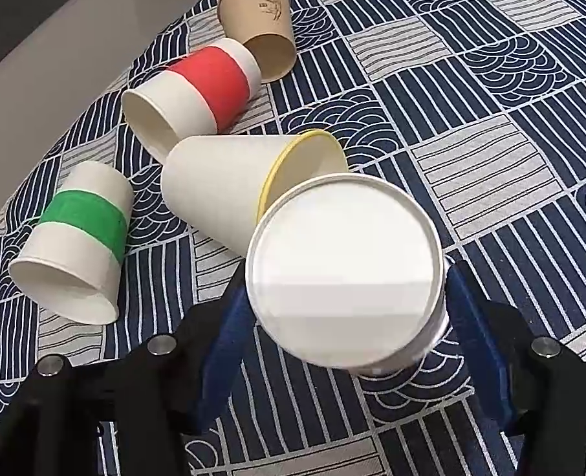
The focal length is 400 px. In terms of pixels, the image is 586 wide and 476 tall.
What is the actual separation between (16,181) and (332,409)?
95.9 cm

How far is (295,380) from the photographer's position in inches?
7.46

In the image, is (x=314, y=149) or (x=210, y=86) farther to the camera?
(x=210, y=86)

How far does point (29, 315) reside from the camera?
26.2 centimetres

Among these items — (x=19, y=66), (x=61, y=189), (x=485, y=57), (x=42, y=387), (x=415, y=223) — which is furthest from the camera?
(x=19, y=66)

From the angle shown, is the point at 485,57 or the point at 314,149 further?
the point at 485,57

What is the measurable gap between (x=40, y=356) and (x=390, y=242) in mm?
267

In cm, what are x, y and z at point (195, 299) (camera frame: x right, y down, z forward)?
(-5.7, 3.6, 22.6)

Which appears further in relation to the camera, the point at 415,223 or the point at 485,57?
the point at 485,57

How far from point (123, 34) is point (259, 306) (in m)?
1.01

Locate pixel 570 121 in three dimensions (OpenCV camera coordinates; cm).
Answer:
(18.2, -7.1, 20.8)

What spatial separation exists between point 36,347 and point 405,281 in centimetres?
27.4

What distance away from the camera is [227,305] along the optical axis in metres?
0.10

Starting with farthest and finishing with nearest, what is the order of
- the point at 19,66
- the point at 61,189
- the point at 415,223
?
1. the point at 19,66
2. the point at 61,189
3. the point at 415,223

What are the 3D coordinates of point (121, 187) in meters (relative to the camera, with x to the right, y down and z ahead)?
(-0.116, -0.029, 0.248)

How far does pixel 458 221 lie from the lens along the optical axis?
203 millimetres

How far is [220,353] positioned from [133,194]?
0.21 meters

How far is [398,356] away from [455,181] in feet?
0.48

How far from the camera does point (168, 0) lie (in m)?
0.90

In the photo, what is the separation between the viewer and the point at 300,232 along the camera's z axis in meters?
0.11

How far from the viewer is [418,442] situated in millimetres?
158

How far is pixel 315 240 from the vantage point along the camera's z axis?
109 millimetres

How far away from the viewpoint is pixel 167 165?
221 millimetres
